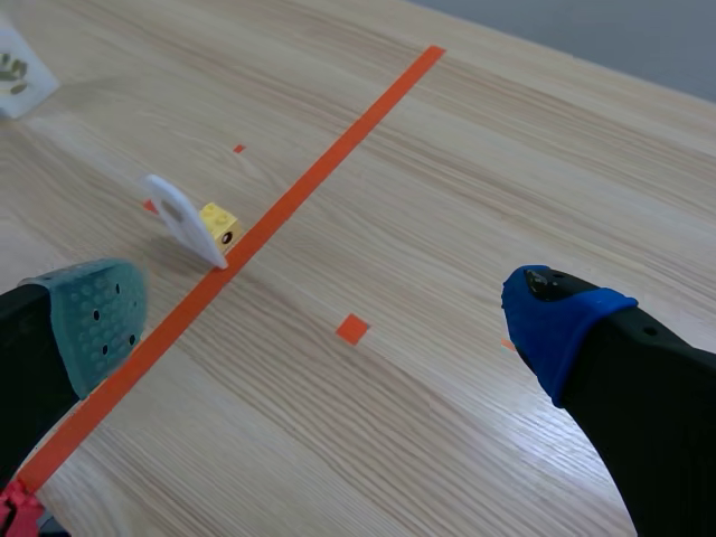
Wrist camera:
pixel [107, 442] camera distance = 29.0 cm
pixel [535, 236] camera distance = 35.7 cm
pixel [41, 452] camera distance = 28.9 cm
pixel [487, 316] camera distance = 32.5 cm
